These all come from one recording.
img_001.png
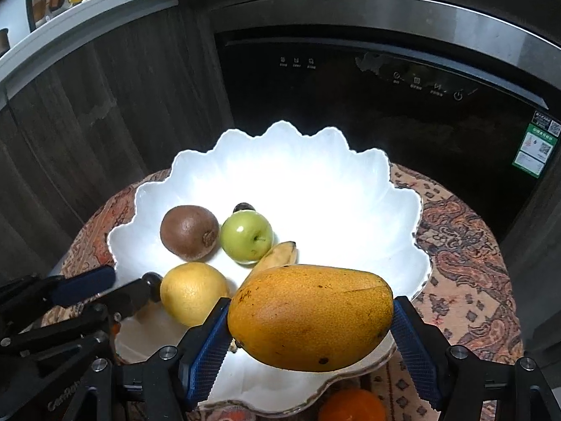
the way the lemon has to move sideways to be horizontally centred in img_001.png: right.
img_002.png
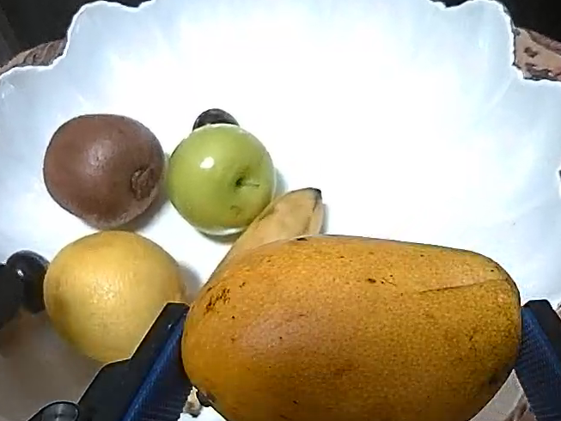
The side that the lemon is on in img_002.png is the left.
